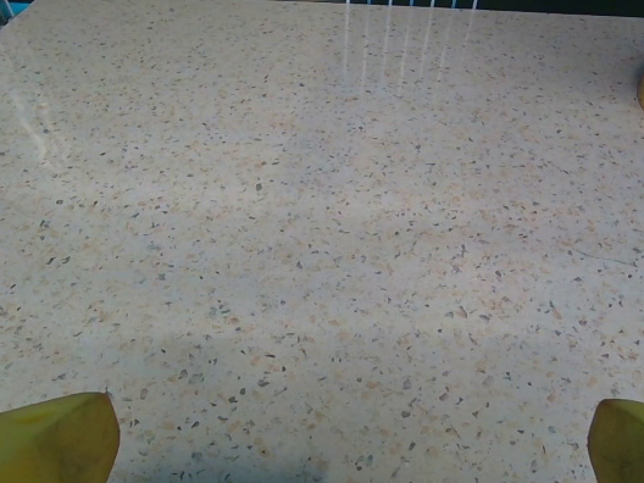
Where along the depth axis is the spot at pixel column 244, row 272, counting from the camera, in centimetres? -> 21.2
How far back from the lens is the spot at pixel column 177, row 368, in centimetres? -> 18.0
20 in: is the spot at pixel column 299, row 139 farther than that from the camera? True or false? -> false
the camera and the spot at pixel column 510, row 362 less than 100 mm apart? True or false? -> false
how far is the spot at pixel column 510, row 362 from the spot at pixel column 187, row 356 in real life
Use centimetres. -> 12.5
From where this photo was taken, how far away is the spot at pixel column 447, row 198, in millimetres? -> 244
